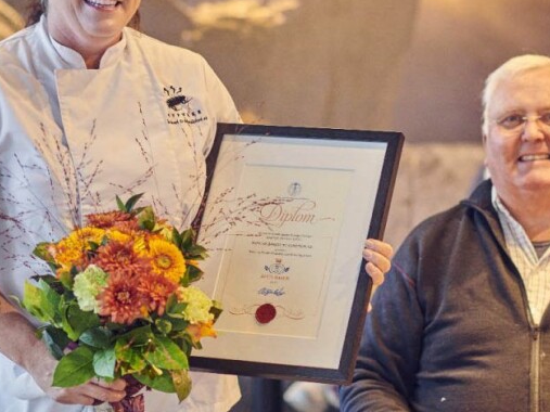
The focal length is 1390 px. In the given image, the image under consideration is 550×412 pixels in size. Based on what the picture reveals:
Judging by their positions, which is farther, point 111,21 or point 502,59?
point 502,59

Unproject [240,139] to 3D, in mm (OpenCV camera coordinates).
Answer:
(-63, -121, 2521)

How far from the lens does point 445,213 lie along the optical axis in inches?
117

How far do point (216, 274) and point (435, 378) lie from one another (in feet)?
1.89

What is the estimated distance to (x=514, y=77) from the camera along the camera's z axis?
2958 millimetres

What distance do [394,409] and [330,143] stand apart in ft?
1.87

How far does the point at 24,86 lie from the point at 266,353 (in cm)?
63

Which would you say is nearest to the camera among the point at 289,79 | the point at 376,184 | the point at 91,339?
the point at 91,339

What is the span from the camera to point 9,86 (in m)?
2.31

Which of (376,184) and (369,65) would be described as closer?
(376,184)

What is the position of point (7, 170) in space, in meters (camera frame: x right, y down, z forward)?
(-0.44, -0.06, 2.29)

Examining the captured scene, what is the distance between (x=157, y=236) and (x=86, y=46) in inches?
16.2

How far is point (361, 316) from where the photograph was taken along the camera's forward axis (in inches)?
96.5

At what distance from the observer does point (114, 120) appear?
237 cm

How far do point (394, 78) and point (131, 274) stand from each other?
3.95m

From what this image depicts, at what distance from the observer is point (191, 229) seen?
2.25 m

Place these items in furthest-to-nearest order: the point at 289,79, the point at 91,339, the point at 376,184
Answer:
the point at 289,79, the point at 376,184, the point at 91,339

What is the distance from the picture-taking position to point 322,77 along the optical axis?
5.89 m

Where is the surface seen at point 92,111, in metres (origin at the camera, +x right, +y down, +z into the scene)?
(-0.31, -0.16, 2.34)

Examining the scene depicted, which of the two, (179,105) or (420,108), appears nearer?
(179,105)

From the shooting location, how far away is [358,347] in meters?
2.43

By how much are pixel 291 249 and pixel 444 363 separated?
50 centimetres

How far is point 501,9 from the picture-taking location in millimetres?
5870
